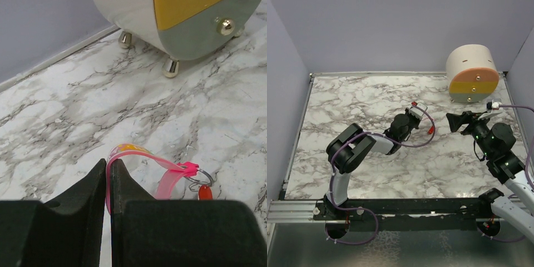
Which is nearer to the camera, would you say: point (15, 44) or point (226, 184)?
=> point (226, 184)
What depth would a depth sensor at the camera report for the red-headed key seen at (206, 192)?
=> 220 millimetres
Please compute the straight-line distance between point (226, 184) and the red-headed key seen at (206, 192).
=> 34 millimetres
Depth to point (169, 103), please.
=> 320 millimetres
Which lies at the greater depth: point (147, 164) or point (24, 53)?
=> point (24, 53)
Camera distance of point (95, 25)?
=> 468 millimetres
